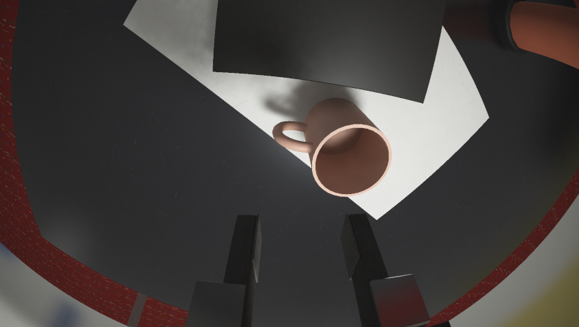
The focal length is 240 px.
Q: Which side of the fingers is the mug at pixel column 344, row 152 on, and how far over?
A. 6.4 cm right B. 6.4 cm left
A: A
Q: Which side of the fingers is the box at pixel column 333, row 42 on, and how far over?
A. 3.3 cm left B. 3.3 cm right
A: B
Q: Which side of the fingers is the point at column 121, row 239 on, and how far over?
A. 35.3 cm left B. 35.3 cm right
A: A
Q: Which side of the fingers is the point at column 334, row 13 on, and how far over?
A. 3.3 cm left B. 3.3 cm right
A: B
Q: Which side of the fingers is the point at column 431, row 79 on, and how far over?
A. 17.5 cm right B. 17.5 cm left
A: A
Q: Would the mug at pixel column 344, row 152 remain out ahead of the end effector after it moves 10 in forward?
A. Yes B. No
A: B
